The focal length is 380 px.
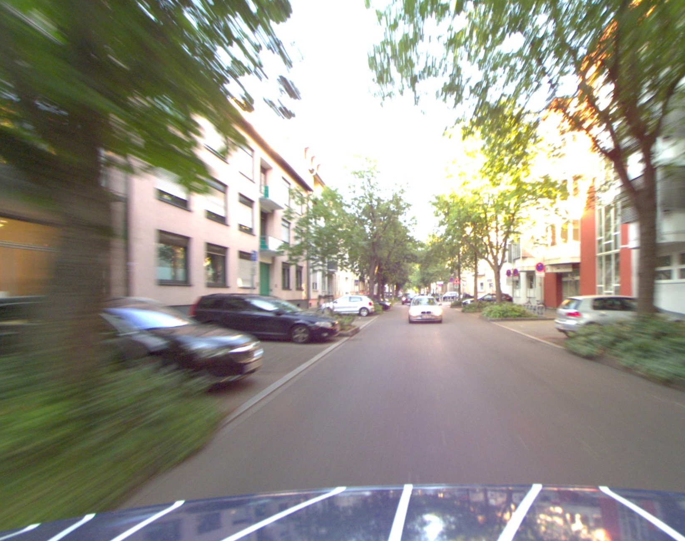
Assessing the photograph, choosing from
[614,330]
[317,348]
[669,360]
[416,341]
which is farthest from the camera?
[416,341]

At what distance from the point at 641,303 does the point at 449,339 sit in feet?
21.3

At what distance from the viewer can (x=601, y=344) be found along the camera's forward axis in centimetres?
785

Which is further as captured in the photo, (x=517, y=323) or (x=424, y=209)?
(x=424, y=209)

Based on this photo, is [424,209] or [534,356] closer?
[534,356]

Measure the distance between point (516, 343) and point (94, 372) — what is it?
37.8 ft

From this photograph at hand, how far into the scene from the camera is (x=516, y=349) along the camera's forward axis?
1054 cm

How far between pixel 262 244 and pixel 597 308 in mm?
18092

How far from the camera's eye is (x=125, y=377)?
15.6 feet

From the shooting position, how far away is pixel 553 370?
24.9 ft

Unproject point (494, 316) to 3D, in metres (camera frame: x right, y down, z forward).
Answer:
(8.58, 2.55, 19.99)

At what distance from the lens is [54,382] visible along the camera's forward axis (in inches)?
132

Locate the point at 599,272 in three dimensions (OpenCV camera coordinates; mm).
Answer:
(15548, 81, 20656)

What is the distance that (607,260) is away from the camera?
22137mm

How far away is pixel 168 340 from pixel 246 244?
1577 cm

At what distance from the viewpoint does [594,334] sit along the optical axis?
8.96 m

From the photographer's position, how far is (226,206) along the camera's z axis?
19974mm

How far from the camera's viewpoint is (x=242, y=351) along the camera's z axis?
21.1 feet

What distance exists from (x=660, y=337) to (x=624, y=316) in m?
4.24

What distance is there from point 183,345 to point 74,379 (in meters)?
2.67

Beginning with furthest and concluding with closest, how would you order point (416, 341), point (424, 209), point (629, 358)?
point (424, 209)
point (416, 341)
point (629, 358)

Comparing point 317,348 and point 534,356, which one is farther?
point 317,348

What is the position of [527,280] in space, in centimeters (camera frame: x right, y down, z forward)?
(1753, 86, 3333)
